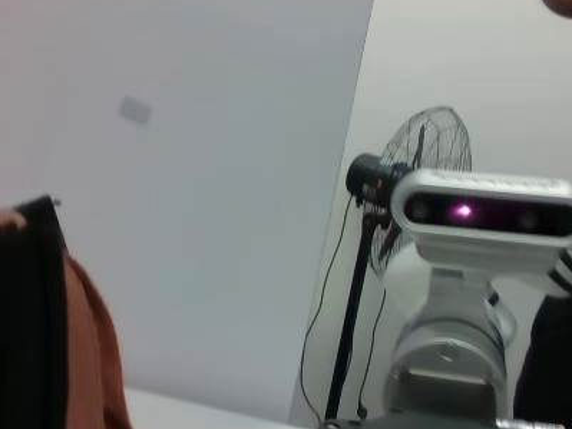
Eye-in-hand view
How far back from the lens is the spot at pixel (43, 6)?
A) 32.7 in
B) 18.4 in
A

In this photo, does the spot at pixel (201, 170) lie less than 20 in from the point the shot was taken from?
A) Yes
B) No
B

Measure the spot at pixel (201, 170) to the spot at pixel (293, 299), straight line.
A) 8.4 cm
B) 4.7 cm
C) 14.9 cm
C

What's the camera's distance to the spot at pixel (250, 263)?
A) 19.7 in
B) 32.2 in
B

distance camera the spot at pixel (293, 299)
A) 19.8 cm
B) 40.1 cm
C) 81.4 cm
C

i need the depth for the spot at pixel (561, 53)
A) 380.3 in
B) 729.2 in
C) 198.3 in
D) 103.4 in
D

